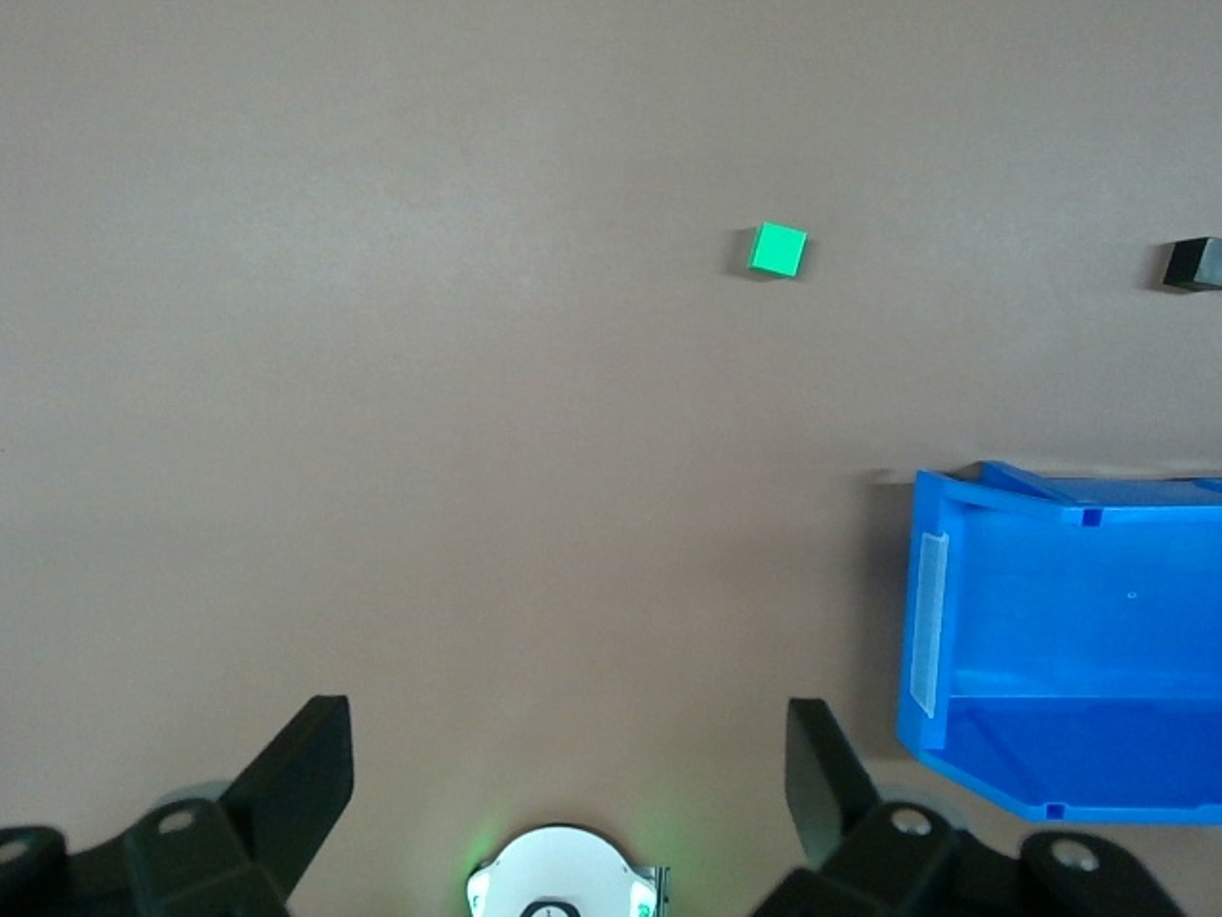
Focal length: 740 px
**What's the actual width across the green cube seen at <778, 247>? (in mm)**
38 millimeters

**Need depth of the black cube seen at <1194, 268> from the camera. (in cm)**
57.7 centimeters

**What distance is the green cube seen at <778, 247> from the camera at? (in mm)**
586 millimeters

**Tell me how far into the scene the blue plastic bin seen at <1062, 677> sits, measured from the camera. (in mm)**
671 millimeters

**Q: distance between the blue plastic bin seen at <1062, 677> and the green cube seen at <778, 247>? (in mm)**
469 millimeters

